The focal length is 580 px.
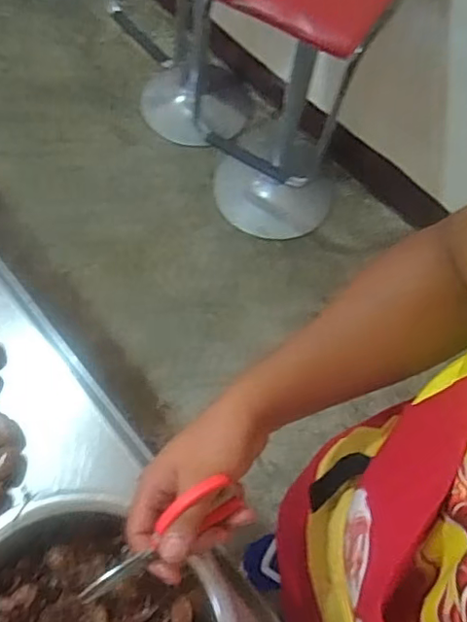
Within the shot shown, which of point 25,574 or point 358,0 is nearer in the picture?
point 25,574

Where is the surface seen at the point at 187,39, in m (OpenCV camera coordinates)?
(-0.151, -0.869, 1.837)

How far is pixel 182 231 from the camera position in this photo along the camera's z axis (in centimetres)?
177.9

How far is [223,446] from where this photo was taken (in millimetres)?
471

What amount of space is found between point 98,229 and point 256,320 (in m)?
0.57

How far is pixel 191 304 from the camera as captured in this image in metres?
1.65

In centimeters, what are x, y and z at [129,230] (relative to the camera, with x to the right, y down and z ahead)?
(-32.2, -24.7, 175.4)

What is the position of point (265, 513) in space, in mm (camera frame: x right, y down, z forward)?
(73, 492, 1405)

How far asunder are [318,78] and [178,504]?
1473 millimetres

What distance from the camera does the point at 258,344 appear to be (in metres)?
1.63

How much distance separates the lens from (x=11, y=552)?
1.876 ft

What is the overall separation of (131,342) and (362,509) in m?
1.19

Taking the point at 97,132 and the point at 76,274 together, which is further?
the point at 97,132

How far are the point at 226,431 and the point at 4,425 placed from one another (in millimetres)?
326

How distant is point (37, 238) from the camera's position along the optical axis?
169.4 cm

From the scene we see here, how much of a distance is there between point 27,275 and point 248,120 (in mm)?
931

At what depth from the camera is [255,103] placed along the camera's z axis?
206.4 centimetres

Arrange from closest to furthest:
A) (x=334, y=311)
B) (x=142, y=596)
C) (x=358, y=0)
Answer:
(x=334, y=311) → (x=142, y=596) → (x=358, y=0)

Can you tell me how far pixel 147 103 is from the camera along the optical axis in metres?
2.03

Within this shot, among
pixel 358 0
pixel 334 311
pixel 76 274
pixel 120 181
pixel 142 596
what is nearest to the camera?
pixel 334 311

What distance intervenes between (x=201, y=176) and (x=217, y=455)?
60.71 inches

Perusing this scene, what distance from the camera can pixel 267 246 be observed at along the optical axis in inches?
70.19

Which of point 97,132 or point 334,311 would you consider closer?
point 334,311
